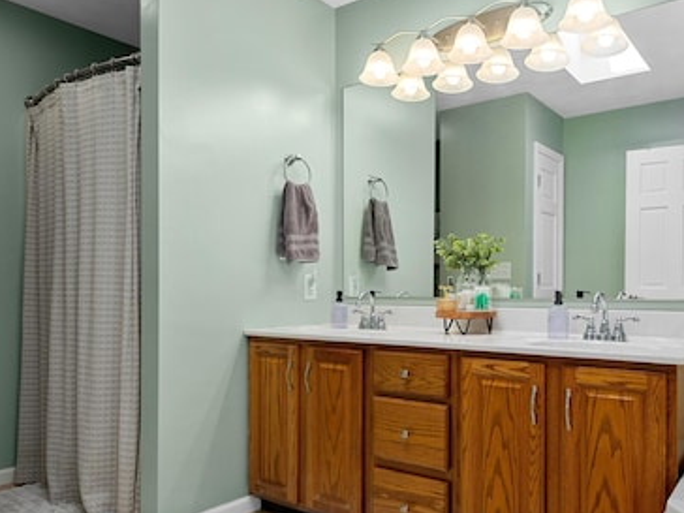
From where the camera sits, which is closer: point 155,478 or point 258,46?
point 155,478

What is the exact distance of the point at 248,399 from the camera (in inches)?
109

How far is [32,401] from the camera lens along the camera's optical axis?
3300 millimetres

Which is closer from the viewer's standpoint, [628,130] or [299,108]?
[628,130]

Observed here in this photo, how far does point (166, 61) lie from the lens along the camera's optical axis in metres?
2.53

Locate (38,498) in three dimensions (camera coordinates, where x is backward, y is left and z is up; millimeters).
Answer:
(-3055, 1477, -1221)

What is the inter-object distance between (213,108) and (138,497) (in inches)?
68.0

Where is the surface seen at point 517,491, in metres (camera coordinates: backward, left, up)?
(-1.75, -0.58, -0.78)

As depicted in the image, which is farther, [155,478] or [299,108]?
[299,108]

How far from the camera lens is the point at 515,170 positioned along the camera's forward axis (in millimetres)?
2496

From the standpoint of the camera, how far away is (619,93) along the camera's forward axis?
2182 mm

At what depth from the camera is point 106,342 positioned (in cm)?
276

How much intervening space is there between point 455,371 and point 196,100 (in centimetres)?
161

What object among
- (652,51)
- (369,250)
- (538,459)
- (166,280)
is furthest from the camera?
(369,250)

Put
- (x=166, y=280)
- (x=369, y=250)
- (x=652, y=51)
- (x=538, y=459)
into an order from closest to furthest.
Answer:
(x=538, y=459) → (x=652, y=51) → (x=166, y=280) → (x=369, y=250)

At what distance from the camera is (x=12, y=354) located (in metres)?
3.46

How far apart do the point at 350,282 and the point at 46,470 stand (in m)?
1.78

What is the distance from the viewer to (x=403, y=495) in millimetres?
2081

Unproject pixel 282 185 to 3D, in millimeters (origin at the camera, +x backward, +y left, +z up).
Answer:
(-2974, 272, 349)

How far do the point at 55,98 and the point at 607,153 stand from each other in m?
2.74

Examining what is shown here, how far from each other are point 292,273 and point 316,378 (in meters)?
0.71

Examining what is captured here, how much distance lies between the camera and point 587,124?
7.44ft

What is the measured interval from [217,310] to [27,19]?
2159 millimetres
